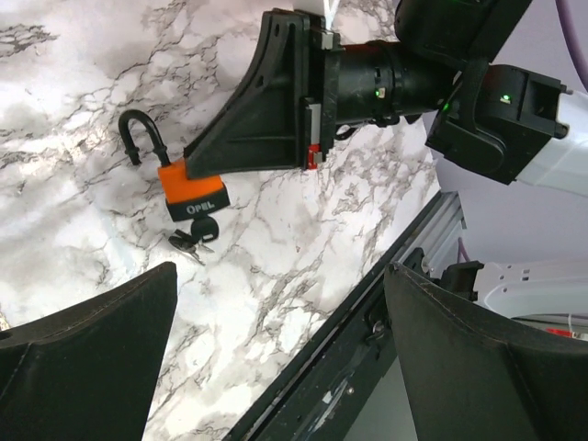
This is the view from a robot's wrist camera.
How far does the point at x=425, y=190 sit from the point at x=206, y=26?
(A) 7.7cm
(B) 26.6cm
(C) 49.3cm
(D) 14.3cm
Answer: C
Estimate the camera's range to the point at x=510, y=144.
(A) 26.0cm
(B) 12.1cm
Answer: A
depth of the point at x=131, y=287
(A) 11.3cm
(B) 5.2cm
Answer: A
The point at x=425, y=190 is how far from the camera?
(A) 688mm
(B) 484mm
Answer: A
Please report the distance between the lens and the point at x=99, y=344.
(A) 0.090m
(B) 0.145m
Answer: A
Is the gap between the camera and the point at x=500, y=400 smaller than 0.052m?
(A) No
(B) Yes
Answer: A
